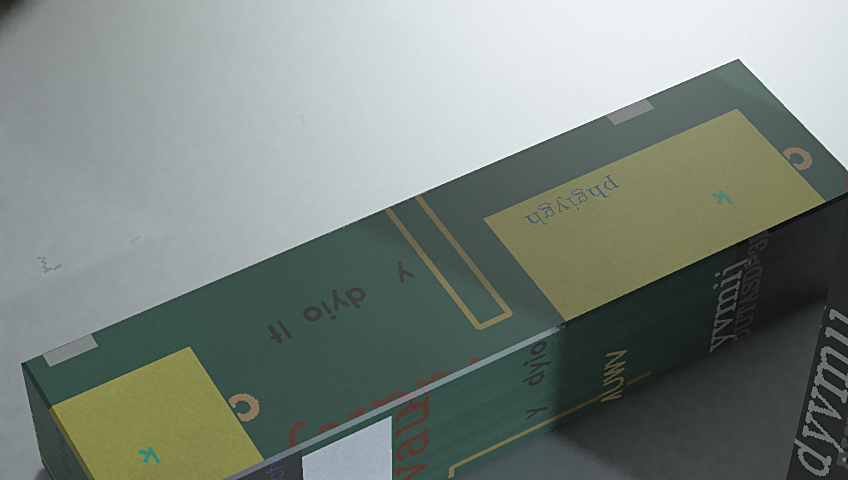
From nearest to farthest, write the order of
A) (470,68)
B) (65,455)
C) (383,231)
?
1. (65,455)
2. (383,231)
3. (470,68)

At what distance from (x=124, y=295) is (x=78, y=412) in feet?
0.23

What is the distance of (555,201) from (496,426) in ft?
0.16

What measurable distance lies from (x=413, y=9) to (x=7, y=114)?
105mm

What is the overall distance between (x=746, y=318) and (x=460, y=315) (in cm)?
7.2

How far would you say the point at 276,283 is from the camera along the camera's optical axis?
17.51 inches

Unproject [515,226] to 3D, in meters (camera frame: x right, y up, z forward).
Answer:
(0.019, 0.003, 0.456)

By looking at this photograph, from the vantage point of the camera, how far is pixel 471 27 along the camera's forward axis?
1.794ft

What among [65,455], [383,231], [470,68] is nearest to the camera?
[65,455]

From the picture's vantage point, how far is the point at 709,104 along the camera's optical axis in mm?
480

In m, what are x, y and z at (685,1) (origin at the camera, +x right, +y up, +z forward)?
(0.066, 0.060, 0.554)

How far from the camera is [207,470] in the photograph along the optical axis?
0.41 m

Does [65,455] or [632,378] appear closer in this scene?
[65,455]

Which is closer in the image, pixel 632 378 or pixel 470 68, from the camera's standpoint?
pixel 632 378

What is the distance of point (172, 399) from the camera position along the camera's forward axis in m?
0.42

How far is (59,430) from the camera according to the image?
1.383ft

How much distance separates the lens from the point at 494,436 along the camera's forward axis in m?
0.45

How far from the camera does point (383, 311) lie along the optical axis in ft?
1.44

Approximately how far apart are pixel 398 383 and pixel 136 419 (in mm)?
51

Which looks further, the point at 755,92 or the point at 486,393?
the point at 755,92

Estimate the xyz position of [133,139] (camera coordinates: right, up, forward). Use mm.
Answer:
(-69, 24, 520)

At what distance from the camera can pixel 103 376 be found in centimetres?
42.9

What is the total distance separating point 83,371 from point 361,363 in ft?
0.18
